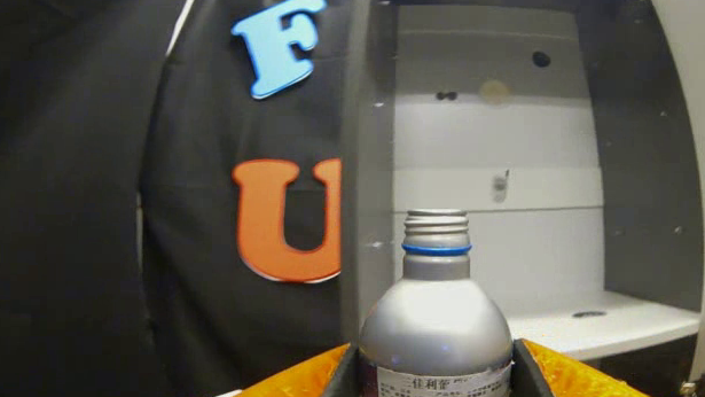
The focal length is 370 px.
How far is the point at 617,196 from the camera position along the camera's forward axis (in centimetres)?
43.9

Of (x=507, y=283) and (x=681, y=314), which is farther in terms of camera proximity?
(x=507, y=283)

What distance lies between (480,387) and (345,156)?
22.3cm

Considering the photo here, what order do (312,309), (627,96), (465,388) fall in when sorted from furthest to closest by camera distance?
(312,309)
(627,96)
(465,388)

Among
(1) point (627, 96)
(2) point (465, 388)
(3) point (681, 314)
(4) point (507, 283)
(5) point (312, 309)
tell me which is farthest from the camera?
(5) point (312, 309)

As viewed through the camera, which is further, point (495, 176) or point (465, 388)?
point (495, 176)

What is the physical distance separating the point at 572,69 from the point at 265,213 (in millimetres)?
677

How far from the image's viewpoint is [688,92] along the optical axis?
245 mm

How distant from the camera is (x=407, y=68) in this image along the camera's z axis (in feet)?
1.866

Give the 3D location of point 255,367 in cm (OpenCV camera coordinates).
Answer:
(-24.0, 41.8, 72.3)

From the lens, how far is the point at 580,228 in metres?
0.490

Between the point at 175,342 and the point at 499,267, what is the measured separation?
0.761 m

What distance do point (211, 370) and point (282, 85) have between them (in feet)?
2.566

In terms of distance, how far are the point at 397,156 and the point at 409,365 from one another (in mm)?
466

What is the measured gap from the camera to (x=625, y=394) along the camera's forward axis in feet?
0.240

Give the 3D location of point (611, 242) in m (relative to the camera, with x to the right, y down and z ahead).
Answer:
(0.389, 0.084, 0.455)

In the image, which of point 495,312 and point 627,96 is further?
point 627,96

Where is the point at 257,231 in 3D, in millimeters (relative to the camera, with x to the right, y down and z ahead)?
(-203, 77, 754)

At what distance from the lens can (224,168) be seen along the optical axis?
0.804 meters

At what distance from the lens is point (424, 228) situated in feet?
0.392

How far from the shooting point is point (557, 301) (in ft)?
1.495

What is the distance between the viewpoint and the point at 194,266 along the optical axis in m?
0.767

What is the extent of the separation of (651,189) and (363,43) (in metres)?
0.395
